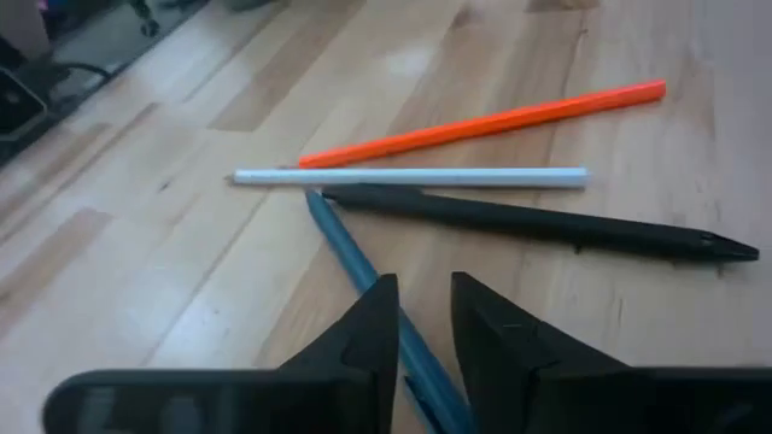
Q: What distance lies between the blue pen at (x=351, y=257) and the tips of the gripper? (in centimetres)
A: I'd put it at 4.5 centimetres.
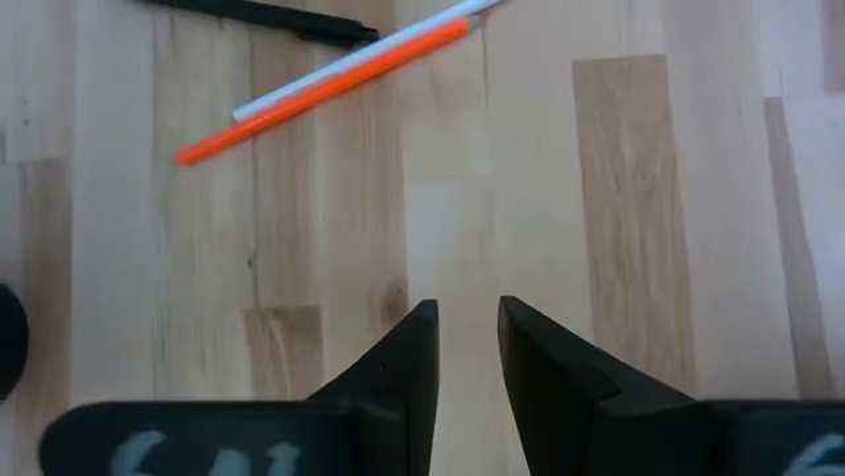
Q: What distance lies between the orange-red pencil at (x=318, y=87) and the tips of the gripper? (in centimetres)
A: I'd put it at 16.0 centimetres.
